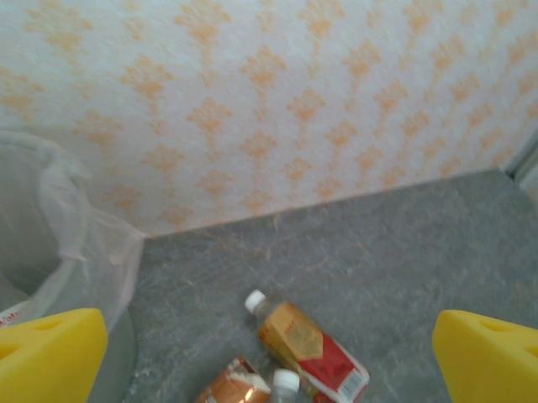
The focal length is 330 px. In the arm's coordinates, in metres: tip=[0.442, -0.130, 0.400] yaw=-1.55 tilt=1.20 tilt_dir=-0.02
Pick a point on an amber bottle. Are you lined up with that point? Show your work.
Amber bottle: at (307, 348)
Spot straight below the gripper: below the picture
Error right in the picture ≈ 0.072 m
Error up in the picture ≈ 0.107 m
Picture right, in the arm's axes = (cos(yaw), sin(yaw)) = (cos(-1.55), sin(-1.55)) = (0.021, -1.000)
Picture up, in the arm's axes = (-sin(yaw), cos(yaw)) = (1.000, 0.021)
Move = error right · picture right + error up · picture up = 0.072 · (0.021, -1.000) + 0.107 · (1.000, 0.021) = (0.109, -0.070) m
Goal = tip + move = (0.442, -0.130) + (0.109, -0.070) = (0.551, -0.200) m
Length of the move = √(0.109² + (-0.070)²) = 0.130 m
Lined up (within 0.02 m)? 0.130 ≥ 0.02, so no
